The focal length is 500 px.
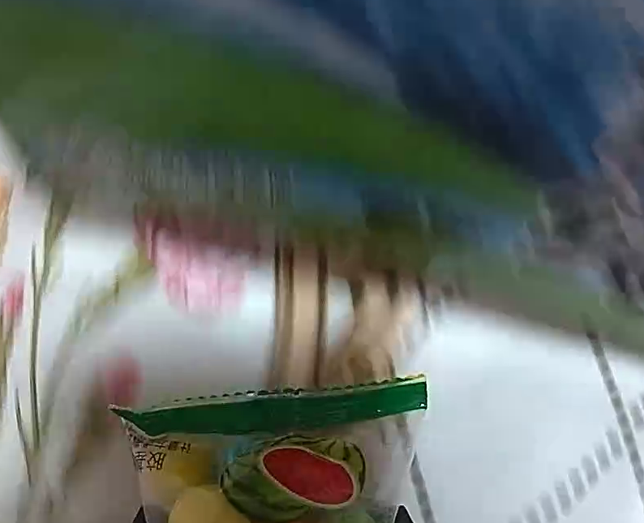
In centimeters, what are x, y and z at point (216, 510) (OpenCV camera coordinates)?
(-1.8, 4.2, 7.7)

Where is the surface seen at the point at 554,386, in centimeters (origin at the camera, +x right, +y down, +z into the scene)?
(6.4, 3.0, 12.3)

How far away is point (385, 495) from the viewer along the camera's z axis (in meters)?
0.08

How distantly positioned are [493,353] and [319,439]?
6.7cm

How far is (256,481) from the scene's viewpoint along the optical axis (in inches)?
3.09

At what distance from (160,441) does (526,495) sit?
0.09 meters

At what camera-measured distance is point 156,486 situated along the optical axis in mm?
79

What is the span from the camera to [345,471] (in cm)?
8.0

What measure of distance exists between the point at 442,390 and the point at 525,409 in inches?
0.93

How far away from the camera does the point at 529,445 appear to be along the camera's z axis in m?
0.12

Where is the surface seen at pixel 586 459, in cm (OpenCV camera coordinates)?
(7.3, 4.8, 11.4)

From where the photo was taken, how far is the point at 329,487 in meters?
0.08

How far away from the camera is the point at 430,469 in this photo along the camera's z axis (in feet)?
0.39

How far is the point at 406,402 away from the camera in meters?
0.08

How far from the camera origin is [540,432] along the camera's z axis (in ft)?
0.39

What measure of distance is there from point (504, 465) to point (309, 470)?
6.4 centimetres
